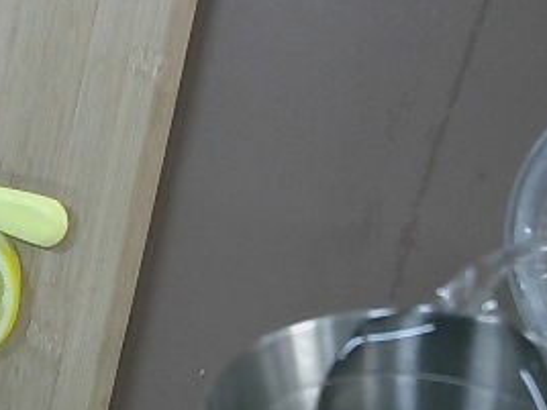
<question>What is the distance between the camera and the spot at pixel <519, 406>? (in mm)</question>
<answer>177</answer>
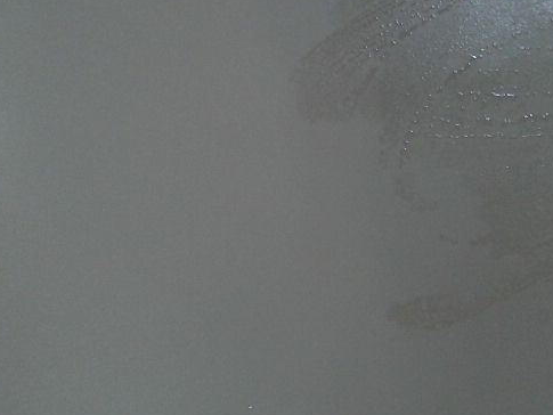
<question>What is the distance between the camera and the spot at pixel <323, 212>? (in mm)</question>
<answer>392</answer>
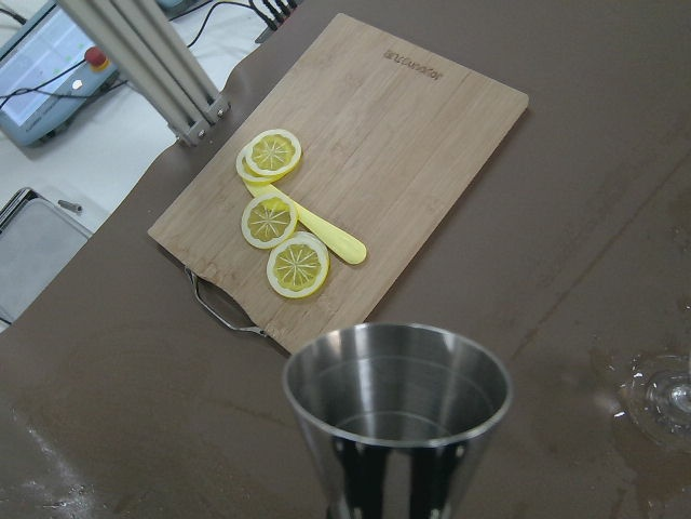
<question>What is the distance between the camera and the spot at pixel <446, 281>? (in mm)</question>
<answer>449</answer>
